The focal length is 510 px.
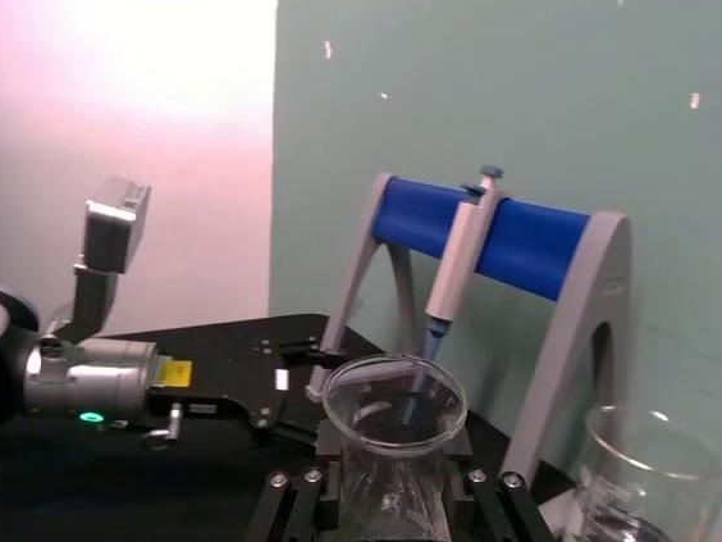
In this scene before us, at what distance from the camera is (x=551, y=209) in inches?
15.70

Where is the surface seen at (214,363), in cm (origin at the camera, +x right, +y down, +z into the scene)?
(-11.1, 7.0, 38.3)

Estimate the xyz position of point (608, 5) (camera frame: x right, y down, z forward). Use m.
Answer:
(0.215, -0.231, 0.434)

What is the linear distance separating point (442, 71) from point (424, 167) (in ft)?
0.39

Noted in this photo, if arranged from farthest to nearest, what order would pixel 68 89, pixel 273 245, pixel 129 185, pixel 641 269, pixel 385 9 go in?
pixel 273 245
pixel 68 89
pixel 385 9
pixel 641 269
pixel 129 185

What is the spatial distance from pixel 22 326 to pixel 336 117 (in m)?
0.60

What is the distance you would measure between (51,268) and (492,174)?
2.859 ft

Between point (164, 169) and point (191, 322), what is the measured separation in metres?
0.33

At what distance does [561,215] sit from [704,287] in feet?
0.41

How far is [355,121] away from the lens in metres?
0.80

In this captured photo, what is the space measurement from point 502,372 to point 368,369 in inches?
17.20

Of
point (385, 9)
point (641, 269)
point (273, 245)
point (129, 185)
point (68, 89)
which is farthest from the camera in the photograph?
point (273, 245)

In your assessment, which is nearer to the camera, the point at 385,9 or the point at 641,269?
the point at 641,269

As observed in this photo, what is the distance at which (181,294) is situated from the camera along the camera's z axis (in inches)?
42.08

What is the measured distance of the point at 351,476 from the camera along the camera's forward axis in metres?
0.15

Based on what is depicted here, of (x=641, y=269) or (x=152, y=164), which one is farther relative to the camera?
(x=152, y=164)

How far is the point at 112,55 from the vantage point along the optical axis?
0.89 m

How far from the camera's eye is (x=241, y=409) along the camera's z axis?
14.16 inches

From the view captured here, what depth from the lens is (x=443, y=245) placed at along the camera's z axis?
479mm

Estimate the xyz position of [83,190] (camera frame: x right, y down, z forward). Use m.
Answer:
(-0.512, -0.149, 0.935)

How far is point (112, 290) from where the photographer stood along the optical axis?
31.0cm

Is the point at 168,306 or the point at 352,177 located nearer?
the point at 352,177

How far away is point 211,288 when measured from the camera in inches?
43.16
